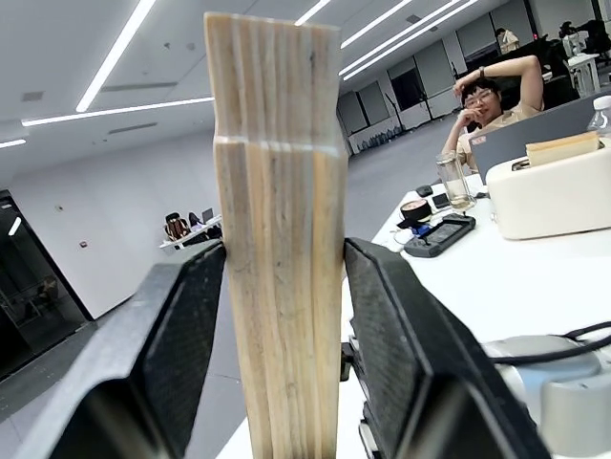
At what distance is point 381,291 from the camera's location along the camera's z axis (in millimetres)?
67

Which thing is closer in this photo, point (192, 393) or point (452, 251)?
point (192, 393)

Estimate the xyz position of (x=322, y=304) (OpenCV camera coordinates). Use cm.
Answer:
(0.7, 2.2, 10.1)

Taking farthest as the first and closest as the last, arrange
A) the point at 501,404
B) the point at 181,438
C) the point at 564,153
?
the point at 564,153 > the point at 181,438 > the point at 501,404

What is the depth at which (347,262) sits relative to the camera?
0.309 ft

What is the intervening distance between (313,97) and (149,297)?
0.07 meters

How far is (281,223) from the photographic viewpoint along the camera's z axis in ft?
0.30

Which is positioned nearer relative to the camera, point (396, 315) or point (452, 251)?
point (396, 315)

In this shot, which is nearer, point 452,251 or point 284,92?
point 284,92

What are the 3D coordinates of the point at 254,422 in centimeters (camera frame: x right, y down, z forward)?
(-1.9, 7.0, 11.3)

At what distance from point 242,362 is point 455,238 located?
2.700ft

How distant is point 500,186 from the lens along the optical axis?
65.9cm

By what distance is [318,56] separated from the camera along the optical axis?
3.32 inches

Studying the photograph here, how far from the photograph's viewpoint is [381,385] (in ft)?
0.22

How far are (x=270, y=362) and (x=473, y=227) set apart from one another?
88.5cm

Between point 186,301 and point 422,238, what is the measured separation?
34.17 inches

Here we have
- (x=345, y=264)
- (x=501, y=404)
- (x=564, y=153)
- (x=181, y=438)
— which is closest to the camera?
(x=501, y=404)

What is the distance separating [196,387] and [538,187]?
77.8cm

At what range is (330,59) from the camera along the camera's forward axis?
8.5cm

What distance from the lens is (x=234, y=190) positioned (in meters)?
0.09

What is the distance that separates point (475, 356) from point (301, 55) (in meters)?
0.09

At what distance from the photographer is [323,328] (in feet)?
0.34

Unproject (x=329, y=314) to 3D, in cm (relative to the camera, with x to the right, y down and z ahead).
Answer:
(1.0, 2.6, 10.2)
